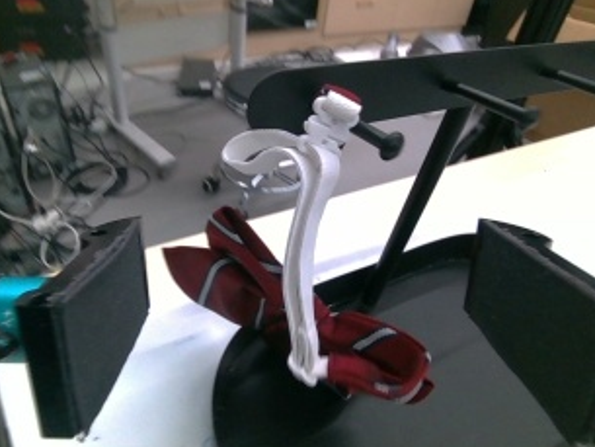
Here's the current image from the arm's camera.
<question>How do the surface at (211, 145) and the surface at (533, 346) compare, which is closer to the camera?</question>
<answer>The surface at (533, 346) is closer.</answer>
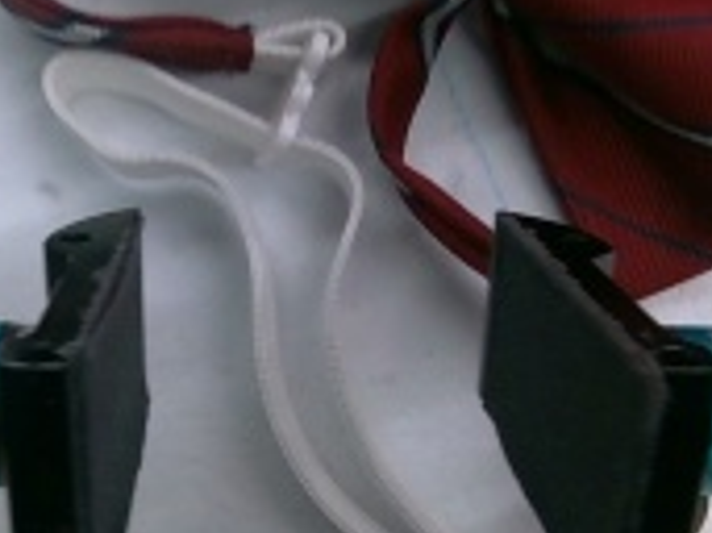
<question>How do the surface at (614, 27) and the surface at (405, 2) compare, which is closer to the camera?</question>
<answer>The surface at (614, 27) is closer.</answer>
